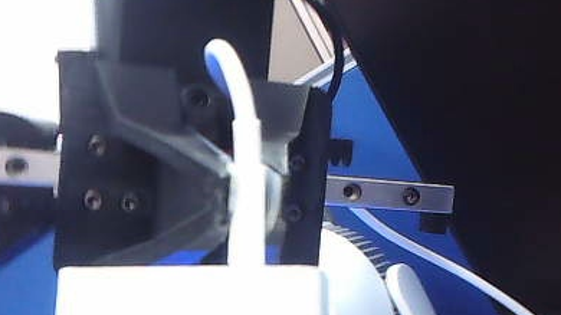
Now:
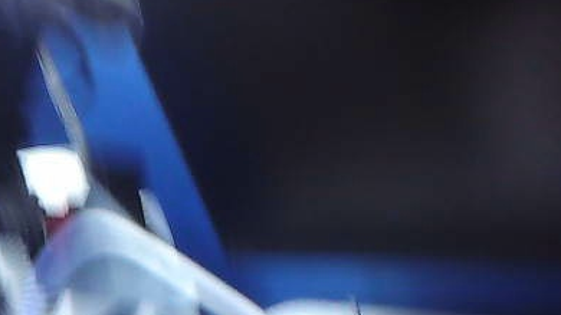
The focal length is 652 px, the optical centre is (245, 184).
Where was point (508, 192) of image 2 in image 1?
out of view
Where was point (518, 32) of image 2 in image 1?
out of view
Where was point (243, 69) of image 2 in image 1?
[500, 129]
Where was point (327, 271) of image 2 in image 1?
out of view
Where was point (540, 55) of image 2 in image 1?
out of view
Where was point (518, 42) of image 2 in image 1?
out of view
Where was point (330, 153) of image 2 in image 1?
out of view
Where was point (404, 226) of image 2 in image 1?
out of view
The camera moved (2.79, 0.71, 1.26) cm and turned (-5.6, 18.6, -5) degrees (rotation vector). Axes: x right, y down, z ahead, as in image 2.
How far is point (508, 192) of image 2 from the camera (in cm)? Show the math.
Same point in image 1: out of view, so can't triangulate
Depth by eye ≈ 36.0 cm
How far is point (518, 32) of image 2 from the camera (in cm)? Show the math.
Same point in image 1: out of view, so can't triangulate
Depth by eye ≈ 31.7 cm
